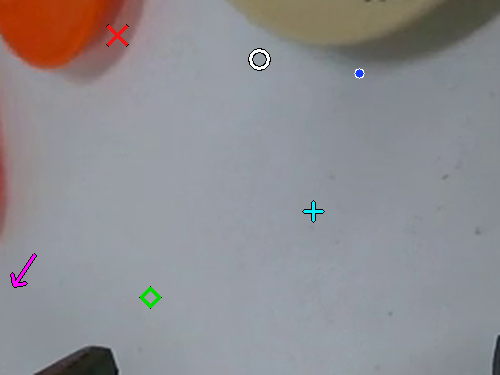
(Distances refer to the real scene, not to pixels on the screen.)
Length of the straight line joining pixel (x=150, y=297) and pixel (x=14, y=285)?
Best guess: 171 millimetres.
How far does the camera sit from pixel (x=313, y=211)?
251 millimetres, roughly.
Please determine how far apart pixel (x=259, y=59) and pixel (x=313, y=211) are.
Looks like 54 millimetres.
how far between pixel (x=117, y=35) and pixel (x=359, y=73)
It comes to 140 millimetres.
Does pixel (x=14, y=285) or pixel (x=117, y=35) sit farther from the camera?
Pixel (x=14, y=285), by depth.
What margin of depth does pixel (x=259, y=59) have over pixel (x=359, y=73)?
Roughly 35 millimetres farther from the camera.
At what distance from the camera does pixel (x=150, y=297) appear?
Estimated at 351 millimetres.
